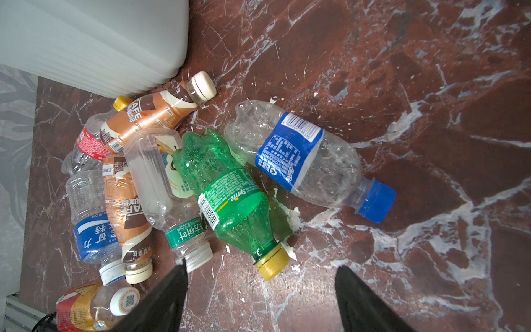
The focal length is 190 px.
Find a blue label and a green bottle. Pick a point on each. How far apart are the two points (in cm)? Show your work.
Blue label: at (292, 141), depth ~ 16.5 cm
Green bottle: at (231, 198), depth ~ 16.7 cm
Offset across the image ~ 7.2 cm
Depth offset = 16.7 - 16.5 = 0.2 cm
Total distance = sqrt(offset across the image**2 + depth offset**2) = sqrt(7.2**2 + 0.2**2) = 7.2 cm
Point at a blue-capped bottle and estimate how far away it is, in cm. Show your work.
Position in the image: (312, 163)
Edge pixels: (231, 122), (392, 204)
Size in pixels = sqrt((392 - 231)**2 + (204 - 122)**2) = 181 px
True size ~ 14.9 cm
Distance from the camera = focal length * true size / size in pixels = 190 * 14.9 / 181 = 15.6 cm
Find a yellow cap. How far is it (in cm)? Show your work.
Position in the image: (270, 265)
Edge pixels: (261, 273), (285, 251)
Size in pixels = sqrt((285 - 261)**2 + (273 - 251)**2) = 33 px
True size ~ 2.8 cm
Distance from the camera = focal length * true size / size in pixels = 190 * 2.8 / 33 = 16.1 cm
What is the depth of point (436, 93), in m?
0.160
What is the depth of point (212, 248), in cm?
24.0
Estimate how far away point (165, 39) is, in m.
0.241
